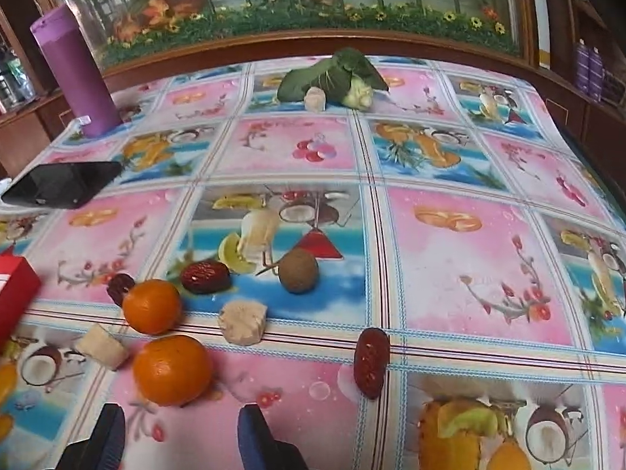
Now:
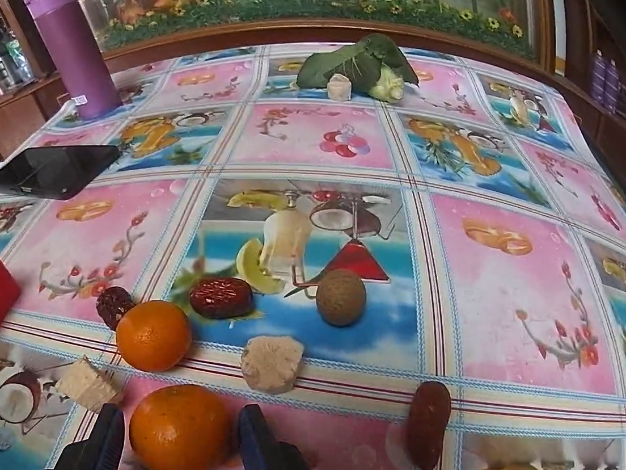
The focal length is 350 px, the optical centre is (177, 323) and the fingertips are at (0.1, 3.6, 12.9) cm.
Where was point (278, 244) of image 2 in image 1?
[252, 236]
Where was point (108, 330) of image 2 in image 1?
[116, 307]
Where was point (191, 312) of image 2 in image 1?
[182, 289]
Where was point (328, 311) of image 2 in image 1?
[287, 282]
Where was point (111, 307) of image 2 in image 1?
[119, 287]
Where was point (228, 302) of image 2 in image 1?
[209, 279]
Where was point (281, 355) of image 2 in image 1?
[249, 313]
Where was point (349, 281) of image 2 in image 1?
[305, 259]
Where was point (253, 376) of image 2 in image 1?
[228, 329]
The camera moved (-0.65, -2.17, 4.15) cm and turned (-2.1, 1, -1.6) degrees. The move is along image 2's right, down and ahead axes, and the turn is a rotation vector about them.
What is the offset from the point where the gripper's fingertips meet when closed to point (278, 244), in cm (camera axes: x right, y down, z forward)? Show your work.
In image 1: (252, 236)
Lens distortion: small
With the camera's turn undone = (252, 236) rotated by (2.1, -1, 1.6) degrees = (249, 225)
Shift in x = 249 - 278 = -29 px
Pixels from centre = 249 - 177 = 72 px
Depth = (focal length · move right - pixels from centre · move ahead) / shift = (350 · (-0.65) - 72 · 4.15) / (-29) = (-227.5 - 298.8) / (-29) = -526.3 / (-29) = 18.1 cm
Right of the camera ≈ 5.5 cm
Down from the camera ≈ -4.3 cm
From the fingertips = (right, down, depth) - fingertips = (5.5, -4.3, 18.1) - (0.1, 3.6, 12.9) = (5.4, -7.9, 5.2) cm
Between the fingers? no
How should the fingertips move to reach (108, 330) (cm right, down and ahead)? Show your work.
In image 1: (116, 307)
Lens distortion: small
With the camera's turn undone = (116, 307) rotated by (2.1, -1, 1.6) degrees = (110, 292)
Shift in y = 292 - 330 = -38 px
Pixels from centre = 292 - 323 = -31 px
Depth = (focal length · move down - pixels from centre · move ahead) / shift = (350 · (-2.17) - (-31) · 4.15) / (-38) = (-759.5 - (-128.65)) / (-38) = -630.85 / (-38) = 16.6 cm
Right of the camera = (x - centre x) · depth / focal length = (108 - 177) · 16.6 / 350 = -3.3 cm
Down from the camera = (y - centre y) · depth / focal length = (330 - 323) · 16.6 / 350 = 0.3 cm
From the fingertips = (right, down, depth) - fingertips = (-3.3, 0.3, 16.6) - (0.1, 3.6, 12.9) = (-3.4, -3.3, 3.7) cm
Between the fingers? no
